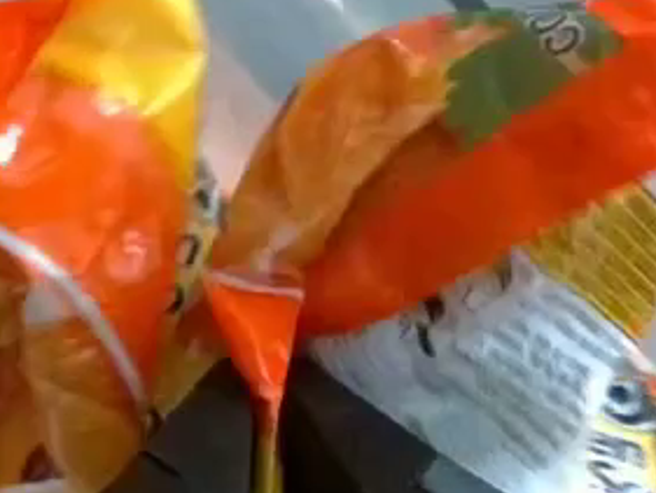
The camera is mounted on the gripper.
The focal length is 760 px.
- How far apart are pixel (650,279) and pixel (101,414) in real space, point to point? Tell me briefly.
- Straight-line distance, pixel (650,279) to pixel (101,414): 7.5 cm.
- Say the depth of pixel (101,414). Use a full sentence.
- The range from the camera to pixel (101,414) is 8.6 cm.
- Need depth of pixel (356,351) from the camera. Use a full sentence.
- Looking through the camera, pixel (356,351) is about 9.5 cm away.
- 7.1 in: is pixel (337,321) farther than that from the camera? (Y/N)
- N
